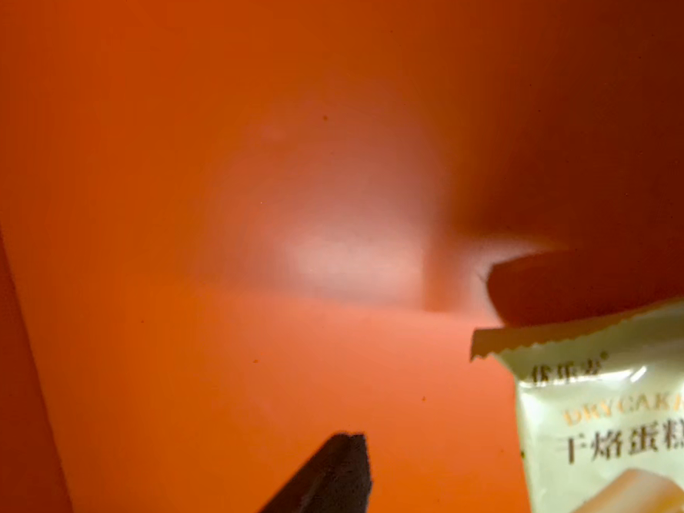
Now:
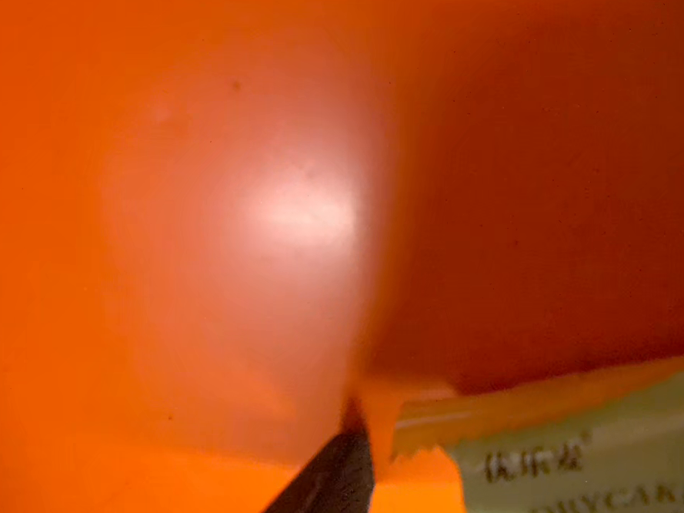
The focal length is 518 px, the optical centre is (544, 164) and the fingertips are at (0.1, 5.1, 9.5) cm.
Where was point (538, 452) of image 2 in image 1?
[570, 365]
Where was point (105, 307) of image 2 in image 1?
[227, 276]
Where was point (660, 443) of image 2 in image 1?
[657, 360]
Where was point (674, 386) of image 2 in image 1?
[664, 321]
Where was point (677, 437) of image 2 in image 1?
[669, 356]
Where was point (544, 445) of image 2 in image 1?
[574, 360]
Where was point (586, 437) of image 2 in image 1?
[604, 356]
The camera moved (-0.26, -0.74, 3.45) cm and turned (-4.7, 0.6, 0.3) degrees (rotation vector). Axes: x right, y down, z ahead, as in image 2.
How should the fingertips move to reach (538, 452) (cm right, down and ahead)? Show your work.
Same point in image 1: (570, 365)
Lens distortion: small
With the camera's turn undone = (570, 365) rotated by (4.7, -0.6, -0.3) degrees = (565, 317)
Parallax in y = 317 − 452 = -135 px
Pixels from centre = 317 − 164 = 153 px
Depth = (focal length × move down − pixels from centre × move ahead) / parallax = (518 × (-0.74) − 153 × 3.45) / (-135) = (-383.32 − 527.85) / (-135) = -911.17 / (-135) = 6.7 cm
Right of the camera ≈ -0.1 cm
Down from the camera ≈ 3.5 cm
From the fingertips = (right, down, depth) − fingertips = (-0.1, 3.5, 6.7) − (0.1, 5.1, 9.5) = (-0.2, -1.6, -2.8) cm
Between the fingers? no
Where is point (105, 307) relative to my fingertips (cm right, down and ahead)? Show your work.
Same point in image 1: (227, 276)
Lens distortion: small
With the camera's turn undone = (227, 276) rotated by (4.7, -0.6, -0.3) degrees = (225, 234)
Parallax in x = 225 − 105 = 120 px
Pixels from centre = 225 − 544 = -319 px
Depth = (focal length × move right − pixels from centre × move ahead) / parallax = (518 × (-0.26) − (-319) × 3.45) / 120 = (-134.68 − (-1100.55)) / 120 = 965.87 / 120 = 8.0 cm
Right of the camera = (x − centre x) × depth / focal length = (105 − 544) × 8.0 / 518 = -6.8 cm
Down from the camera = (y − centre y) × depth / focal length = (307 − 164) × 8.0 / 518 = 2.2 cm
From the fingertips = (right, down, depth) − fingertips = (-6.8, 2.2, 8.0) − (0.1, 5.1, 9.5) = (-6.9, -2.9, -1.5) cm
Between the fingers? no
